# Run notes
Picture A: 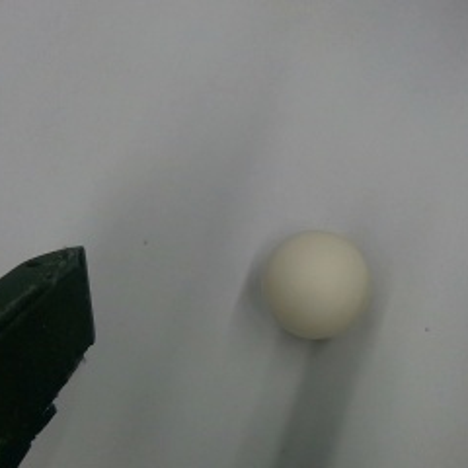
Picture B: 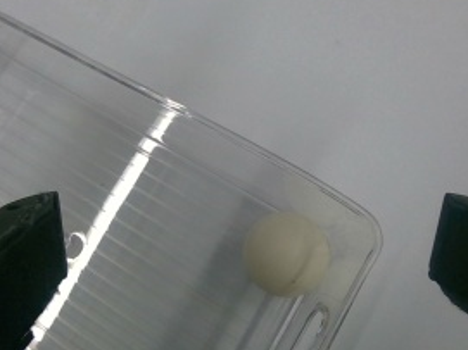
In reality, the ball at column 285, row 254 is 3.8 centimetres wide.
